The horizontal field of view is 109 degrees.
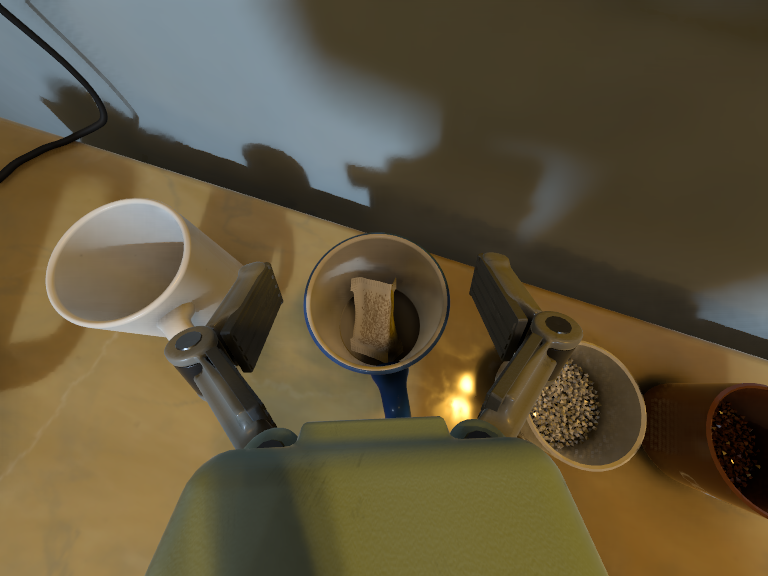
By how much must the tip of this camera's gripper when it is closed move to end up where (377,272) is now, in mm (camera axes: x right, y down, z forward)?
(-1, -7, 76)

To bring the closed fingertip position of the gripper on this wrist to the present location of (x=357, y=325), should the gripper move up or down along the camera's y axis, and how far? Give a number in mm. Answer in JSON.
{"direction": "down", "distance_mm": 35}

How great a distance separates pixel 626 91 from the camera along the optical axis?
5.24 inches

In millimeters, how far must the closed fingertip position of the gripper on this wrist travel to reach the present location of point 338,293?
75

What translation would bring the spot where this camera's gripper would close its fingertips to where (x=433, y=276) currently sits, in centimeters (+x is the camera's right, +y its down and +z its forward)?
(3.3, -0.1, 2.4)

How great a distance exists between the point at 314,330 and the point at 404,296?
11.2 centimetres

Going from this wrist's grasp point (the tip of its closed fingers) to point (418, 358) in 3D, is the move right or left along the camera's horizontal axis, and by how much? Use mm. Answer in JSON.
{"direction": "right", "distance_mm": 22}

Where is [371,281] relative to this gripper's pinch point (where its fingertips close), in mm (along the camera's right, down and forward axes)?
(-5, 1, 64)

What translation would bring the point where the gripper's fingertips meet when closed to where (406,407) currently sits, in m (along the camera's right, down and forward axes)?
(0.016, 0.068, 0.007)

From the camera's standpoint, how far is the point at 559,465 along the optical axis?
0.685ft

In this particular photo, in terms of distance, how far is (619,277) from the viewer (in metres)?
0.26

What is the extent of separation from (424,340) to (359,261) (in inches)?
2.65

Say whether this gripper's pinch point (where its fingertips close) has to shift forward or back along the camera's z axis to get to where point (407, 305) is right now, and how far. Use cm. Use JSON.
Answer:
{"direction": "forward", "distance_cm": 10.2}

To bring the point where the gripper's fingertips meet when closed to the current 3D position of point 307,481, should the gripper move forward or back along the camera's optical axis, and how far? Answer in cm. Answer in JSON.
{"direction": "back", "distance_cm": 8.9}

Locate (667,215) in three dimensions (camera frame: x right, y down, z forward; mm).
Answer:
(190, -49, 184)

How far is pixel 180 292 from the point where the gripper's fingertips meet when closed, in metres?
0.11

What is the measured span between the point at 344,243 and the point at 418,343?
0.307 feet

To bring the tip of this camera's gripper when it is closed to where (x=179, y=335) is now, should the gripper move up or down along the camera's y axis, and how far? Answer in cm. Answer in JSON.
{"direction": "down", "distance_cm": 2.1}

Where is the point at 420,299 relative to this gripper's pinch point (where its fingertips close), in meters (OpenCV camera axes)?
(0.032, 0.014, 0.074)

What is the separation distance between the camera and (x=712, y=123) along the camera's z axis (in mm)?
132
